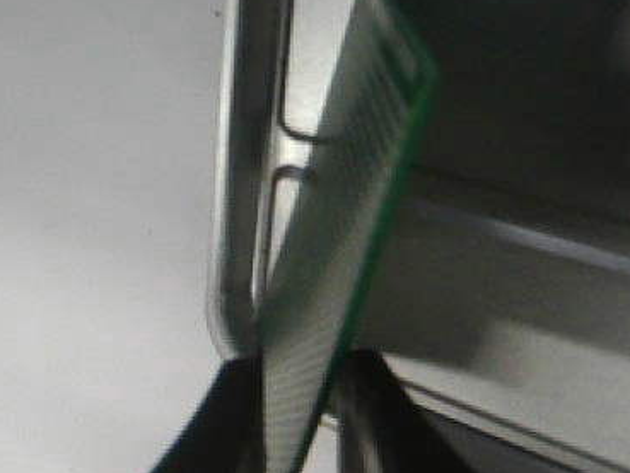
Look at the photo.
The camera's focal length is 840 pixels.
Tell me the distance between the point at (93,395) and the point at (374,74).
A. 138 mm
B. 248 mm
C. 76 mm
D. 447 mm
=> A
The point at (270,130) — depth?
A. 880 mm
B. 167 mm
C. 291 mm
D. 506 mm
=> B
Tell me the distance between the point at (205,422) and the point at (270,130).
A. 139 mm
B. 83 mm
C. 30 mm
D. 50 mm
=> B
